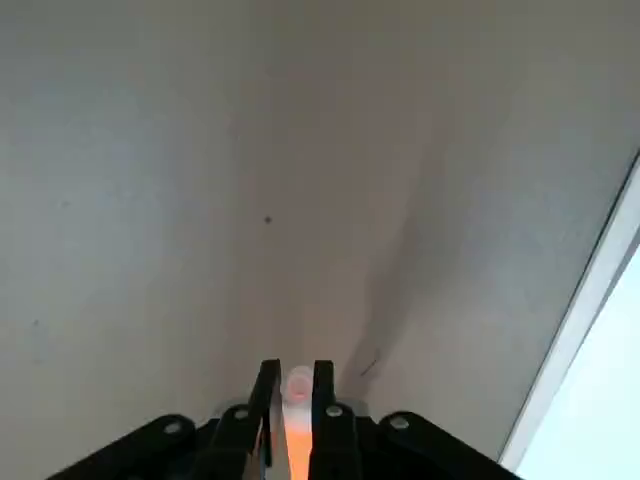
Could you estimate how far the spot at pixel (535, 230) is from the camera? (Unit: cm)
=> about 17.5 cm
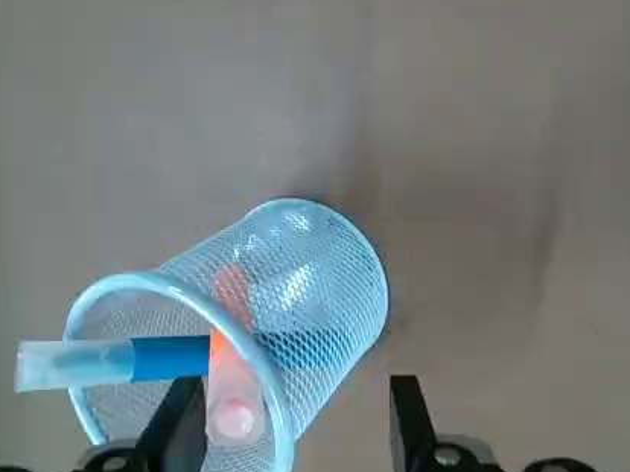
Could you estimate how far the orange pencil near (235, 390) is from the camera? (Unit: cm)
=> about 17.7 cm
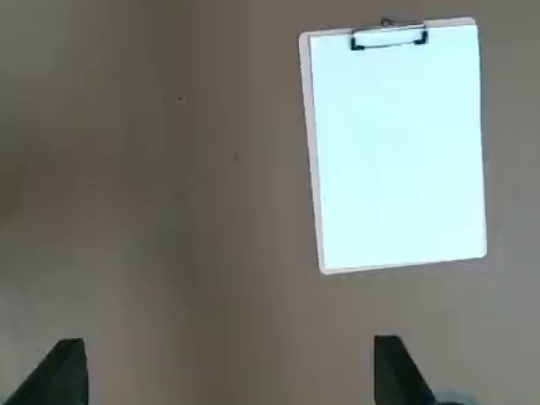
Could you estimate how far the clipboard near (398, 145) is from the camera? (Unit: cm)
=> about 61.3 cm
